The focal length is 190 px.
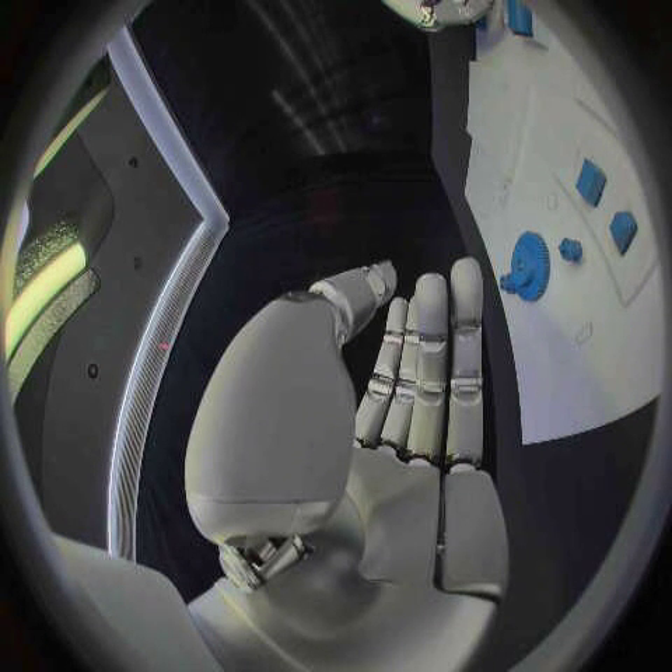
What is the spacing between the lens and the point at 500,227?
211 millimetres

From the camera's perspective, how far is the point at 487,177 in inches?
8.52

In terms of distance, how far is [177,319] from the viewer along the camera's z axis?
103.3cm

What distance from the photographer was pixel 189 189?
48.78 inches

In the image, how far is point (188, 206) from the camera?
1229 millimetres

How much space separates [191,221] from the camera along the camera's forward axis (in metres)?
1.238

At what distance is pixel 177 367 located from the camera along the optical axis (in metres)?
0.916

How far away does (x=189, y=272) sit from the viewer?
3.786 feet

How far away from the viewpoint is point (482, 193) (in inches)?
9.95

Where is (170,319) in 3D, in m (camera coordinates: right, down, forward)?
(-1.163, -0.094, 0.998)

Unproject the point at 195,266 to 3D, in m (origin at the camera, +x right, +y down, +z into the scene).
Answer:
(-1.122, -0.438, 1.194)
